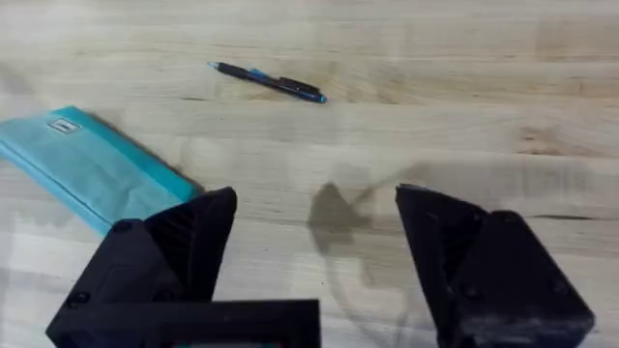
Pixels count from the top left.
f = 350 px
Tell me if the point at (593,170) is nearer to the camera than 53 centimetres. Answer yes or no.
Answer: yes
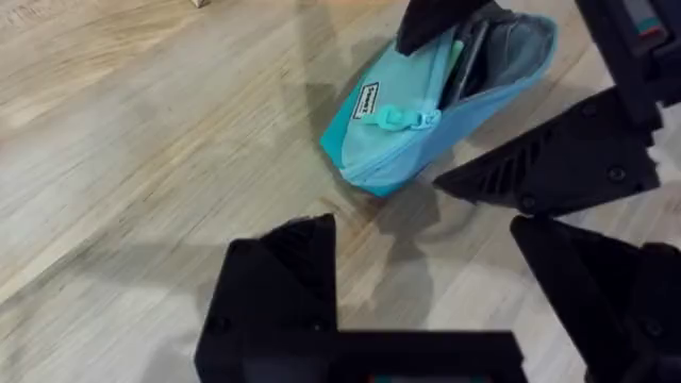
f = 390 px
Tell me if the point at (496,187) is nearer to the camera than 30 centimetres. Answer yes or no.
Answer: yes
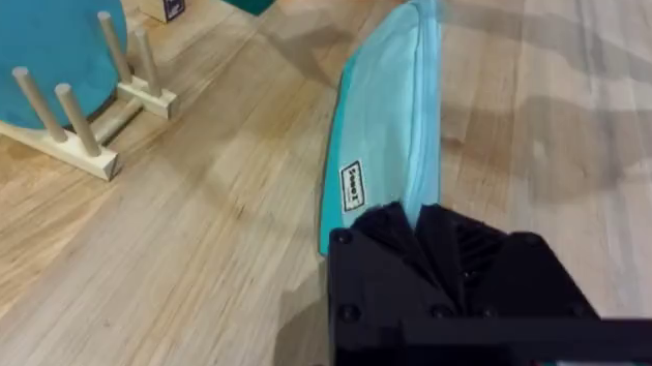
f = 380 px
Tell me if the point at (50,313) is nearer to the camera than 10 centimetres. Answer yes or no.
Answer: no
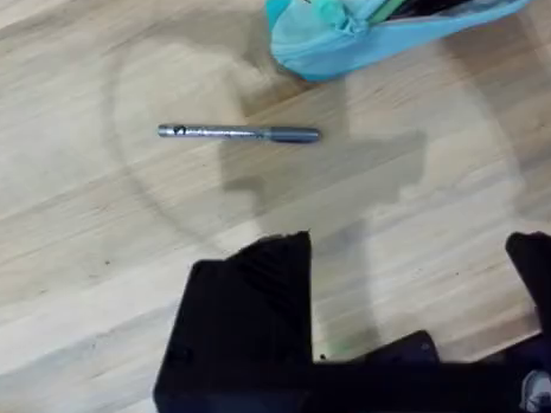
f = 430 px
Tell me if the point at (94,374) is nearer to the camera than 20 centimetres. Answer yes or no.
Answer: no
